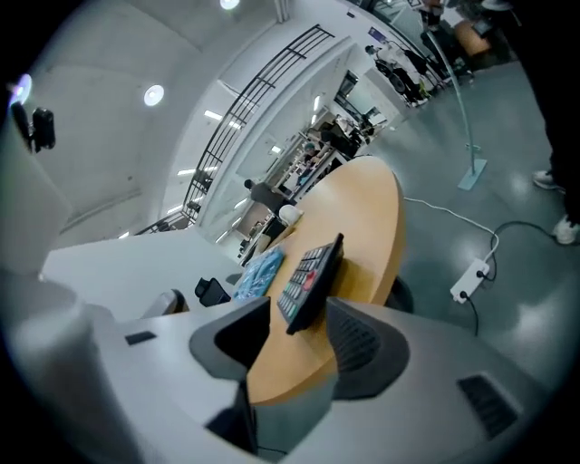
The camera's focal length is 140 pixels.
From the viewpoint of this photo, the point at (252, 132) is 10 feet away.
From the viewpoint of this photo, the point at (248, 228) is 17 feet away.
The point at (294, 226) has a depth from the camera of 2 feet.
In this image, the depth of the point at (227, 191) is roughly 13 feet.
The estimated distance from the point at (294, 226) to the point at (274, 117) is 12 feet.
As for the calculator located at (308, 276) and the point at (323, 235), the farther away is the point at (323, 235).
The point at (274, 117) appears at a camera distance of 10 feet.
